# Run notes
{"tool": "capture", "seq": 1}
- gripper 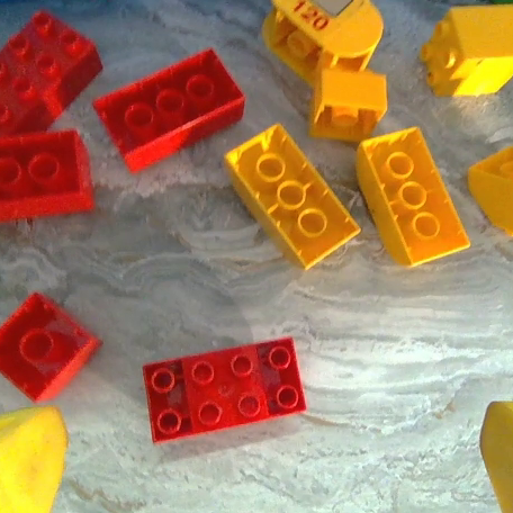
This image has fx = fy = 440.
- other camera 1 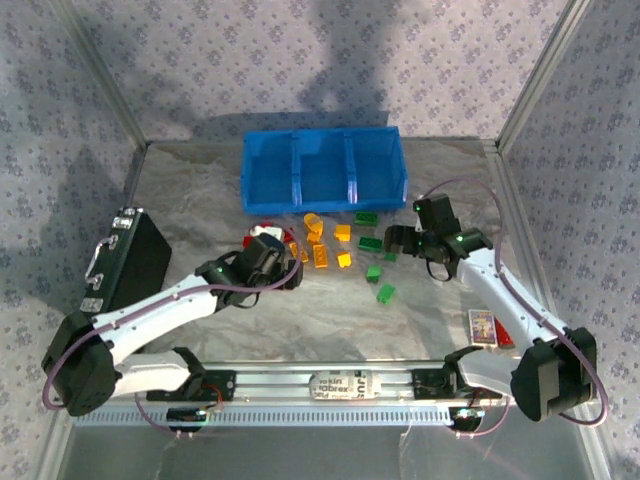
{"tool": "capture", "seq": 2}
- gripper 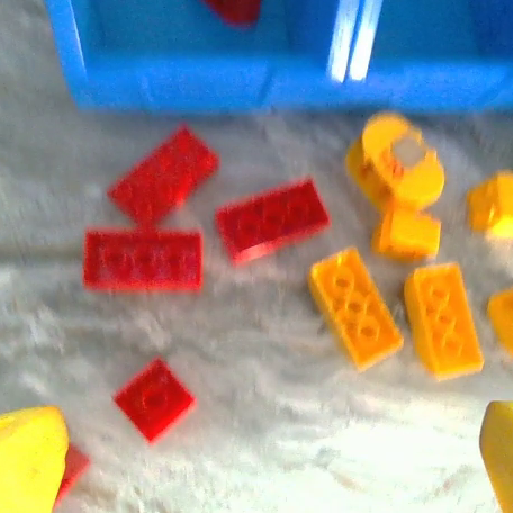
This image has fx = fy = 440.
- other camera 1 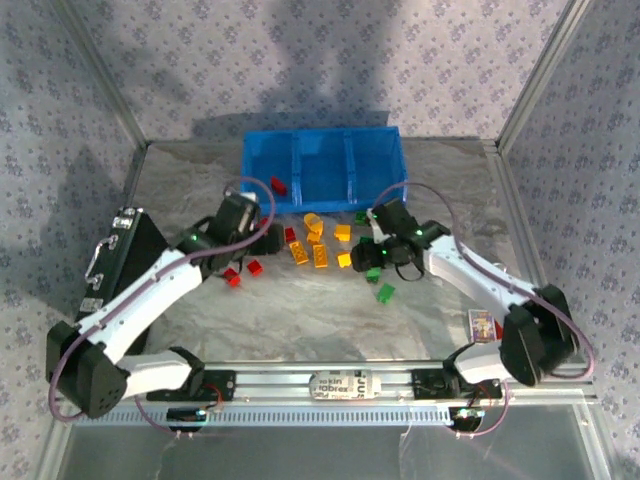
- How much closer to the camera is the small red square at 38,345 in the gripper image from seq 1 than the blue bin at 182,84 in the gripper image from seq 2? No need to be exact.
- 3 in
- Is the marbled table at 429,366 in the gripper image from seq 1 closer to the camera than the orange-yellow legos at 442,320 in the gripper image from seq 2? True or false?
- true
